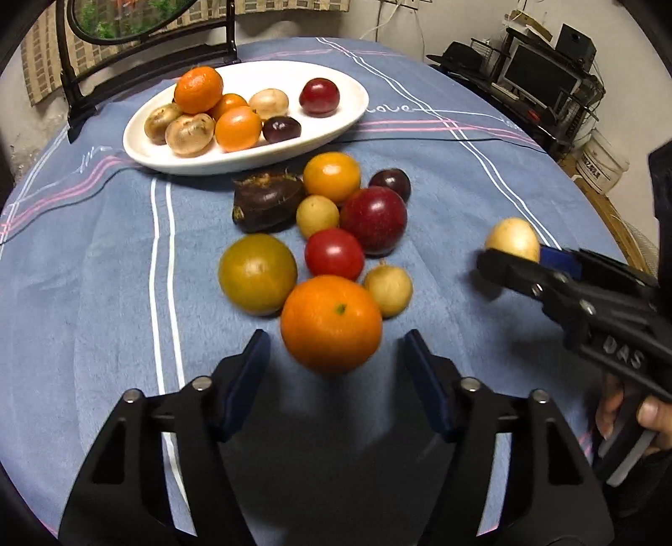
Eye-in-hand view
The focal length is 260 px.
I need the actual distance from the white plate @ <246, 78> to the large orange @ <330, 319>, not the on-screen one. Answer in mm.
340 millimetres.
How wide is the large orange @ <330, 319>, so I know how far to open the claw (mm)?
42 millimetres.
